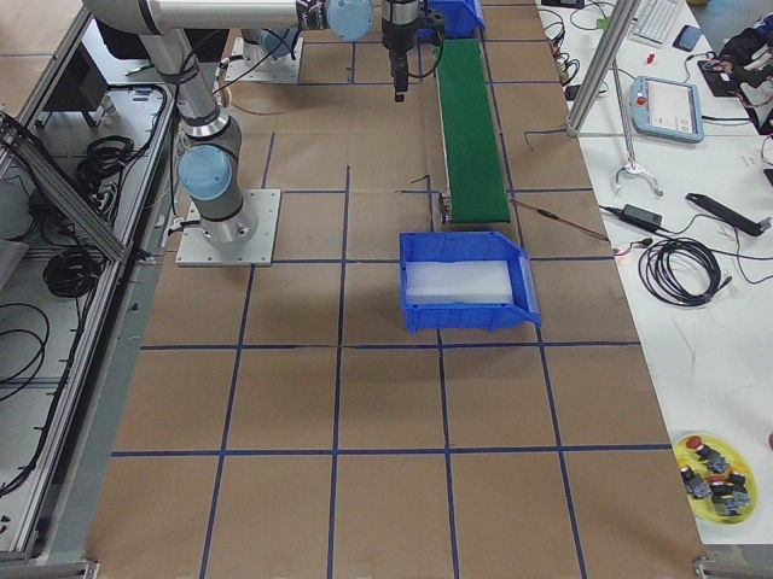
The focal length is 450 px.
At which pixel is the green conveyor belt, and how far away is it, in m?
(476, 188), 1.213 m
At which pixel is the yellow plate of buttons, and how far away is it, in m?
(719, 481), 0.949 m
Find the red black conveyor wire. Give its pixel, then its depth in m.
(544, 212), 1.255 m
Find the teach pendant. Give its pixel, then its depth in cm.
(663, 107), 152.9 cm
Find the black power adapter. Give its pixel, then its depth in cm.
(634, 215), 132.4 cm
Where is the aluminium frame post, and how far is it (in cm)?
(616, 34), 112.4 cm
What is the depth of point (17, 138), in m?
1.411
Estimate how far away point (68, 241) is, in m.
1.992
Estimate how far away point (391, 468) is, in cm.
92.9
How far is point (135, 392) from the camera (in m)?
1.013
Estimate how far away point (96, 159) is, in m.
2.230
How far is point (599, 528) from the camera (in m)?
0.868
